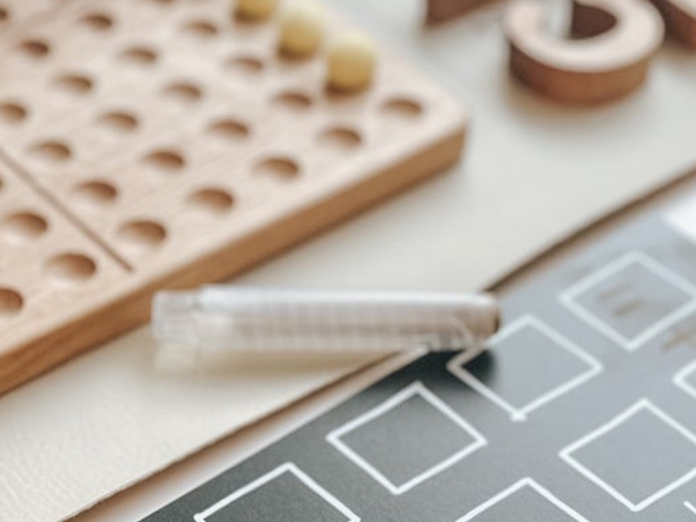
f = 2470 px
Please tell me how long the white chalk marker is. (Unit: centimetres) 11.5 cm.
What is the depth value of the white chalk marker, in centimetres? 81.6 cm.
